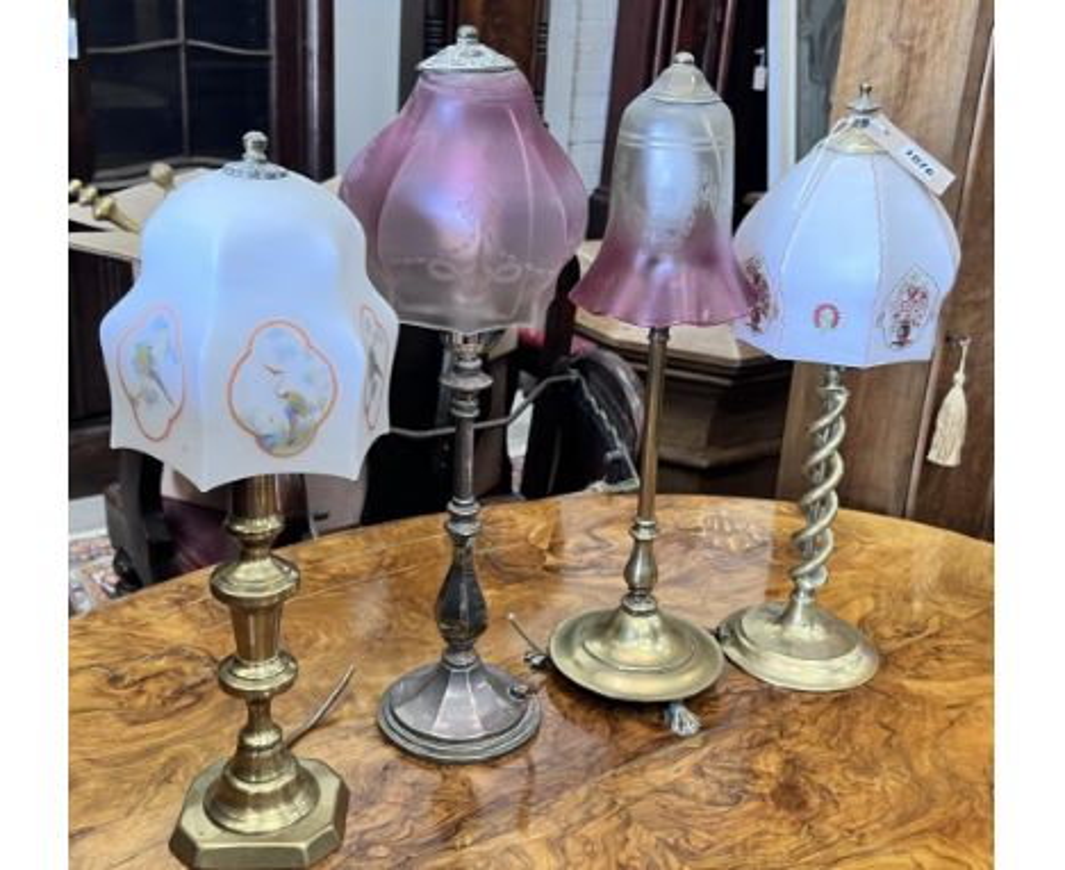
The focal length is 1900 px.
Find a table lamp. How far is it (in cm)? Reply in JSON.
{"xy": [465, 281], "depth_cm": 117.7}
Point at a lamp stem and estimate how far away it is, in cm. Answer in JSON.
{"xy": [463, 511], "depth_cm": 127.5}
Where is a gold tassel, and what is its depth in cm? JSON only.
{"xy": [952, 417], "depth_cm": 164.7}
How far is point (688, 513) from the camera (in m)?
1.673
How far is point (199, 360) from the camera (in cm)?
102.6
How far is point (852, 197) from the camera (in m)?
1.305
